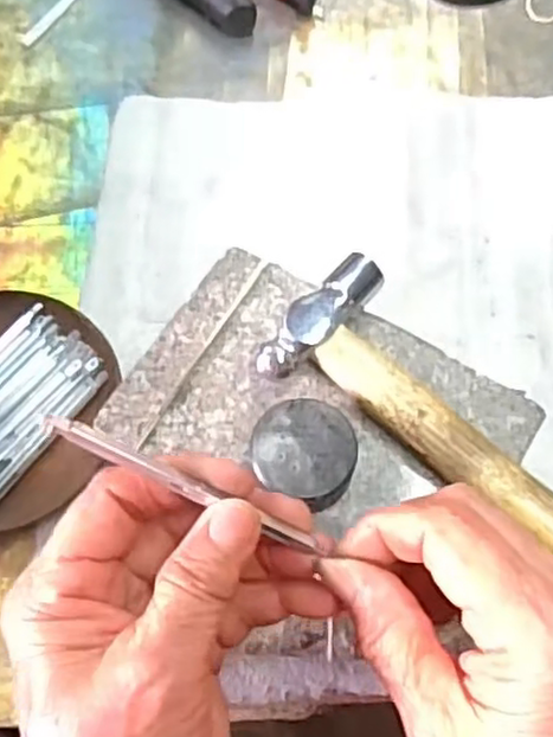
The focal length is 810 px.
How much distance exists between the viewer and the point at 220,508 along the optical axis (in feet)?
0.778

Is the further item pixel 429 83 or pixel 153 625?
pixel 429 83

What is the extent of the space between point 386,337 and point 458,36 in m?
0.240

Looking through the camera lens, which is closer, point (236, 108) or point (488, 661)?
point (488, 661)

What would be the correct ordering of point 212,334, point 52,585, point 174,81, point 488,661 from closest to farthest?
point 488,661, point 52,585, point 212,334, point 174,81

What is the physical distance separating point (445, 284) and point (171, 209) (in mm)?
145

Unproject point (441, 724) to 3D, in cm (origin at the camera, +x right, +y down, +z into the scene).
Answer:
(4.4, 9.5, 21.6)

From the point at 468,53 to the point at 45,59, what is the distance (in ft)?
0.800

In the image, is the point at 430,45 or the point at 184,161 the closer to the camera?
the point at 184,161

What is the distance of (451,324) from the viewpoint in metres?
0.398

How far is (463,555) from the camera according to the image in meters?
0.215

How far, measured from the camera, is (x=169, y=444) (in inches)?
12.23

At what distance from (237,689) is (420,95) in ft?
1.057

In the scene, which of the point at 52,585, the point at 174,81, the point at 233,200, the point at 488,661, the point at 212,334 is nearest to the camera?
the point at 488,661

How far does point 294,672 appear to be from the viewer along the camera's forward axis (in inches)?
13.35

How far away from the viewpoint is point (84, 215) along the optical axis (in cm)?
42.0

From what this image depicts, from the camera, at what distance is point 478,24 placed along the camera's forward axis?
0.480 metres

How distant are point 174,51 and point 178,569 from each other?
34.4cm

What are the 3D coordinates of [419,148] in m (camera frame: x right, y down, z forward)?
(0.075, -0.115, 0.428)

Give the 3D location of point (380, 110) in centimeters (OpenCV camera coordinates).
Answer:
(5.7, -14.0, 44.4)

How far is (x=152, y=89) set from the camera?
0.461 m

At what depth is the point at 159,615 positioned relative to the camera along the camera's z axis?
222 millimetres

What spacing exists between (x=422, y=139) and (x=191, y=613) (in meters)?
0.298
